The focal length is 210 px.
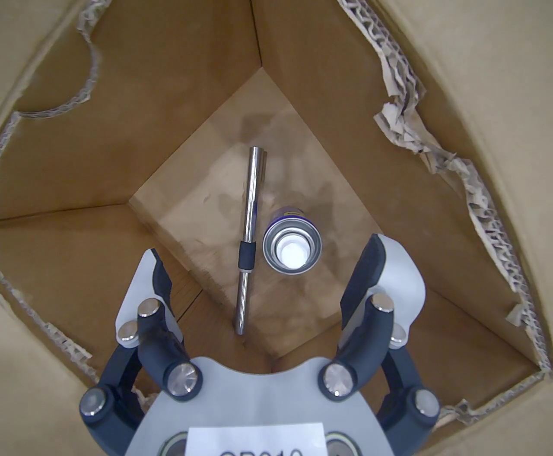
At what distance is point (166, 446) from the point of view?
47mm

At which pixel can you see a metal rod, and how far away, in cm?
(249,215), 23.5 cm

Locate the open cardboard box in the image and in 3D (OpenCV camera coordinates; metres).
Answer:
(78, 182), at (-0.156, -0.035, 0.161)

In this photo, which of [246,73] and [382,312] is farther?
[246,73]

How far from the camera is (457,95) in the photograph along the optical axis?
7.5 cm

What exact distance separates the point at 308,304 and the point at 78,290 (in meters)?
0.230

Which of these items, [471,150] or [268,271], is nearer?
[471,150]

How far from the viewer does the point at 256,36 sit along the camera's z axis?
0.541 feet

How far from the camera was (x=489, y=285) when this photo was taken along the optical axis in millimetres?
115

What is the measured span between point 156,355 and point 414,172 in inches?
5.72

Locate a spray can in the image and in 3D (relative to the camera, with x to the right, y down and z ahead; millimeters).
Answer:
(293,248), at (14, 16, 142)

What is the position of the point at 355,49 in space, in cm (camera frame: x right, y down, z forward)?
(3.7, -7.8, 8.8)

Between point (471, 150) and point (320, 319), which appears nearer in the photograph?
point (471, 150)

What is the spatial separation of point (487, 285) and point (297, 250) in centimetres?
11.5

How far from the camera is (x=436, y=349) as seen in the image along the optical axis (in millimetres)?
158

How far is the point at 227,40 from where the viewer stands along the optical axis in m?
0.146

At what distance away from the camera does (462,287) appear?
14.9cm

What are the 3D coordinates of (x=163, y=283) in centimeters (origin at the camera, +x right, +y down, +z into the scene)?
(-5.3, 2.9, 10.3)

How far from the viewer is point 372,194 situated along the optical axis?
19.2 centimetres

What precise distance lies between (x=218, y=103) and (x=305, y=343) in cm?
30.9
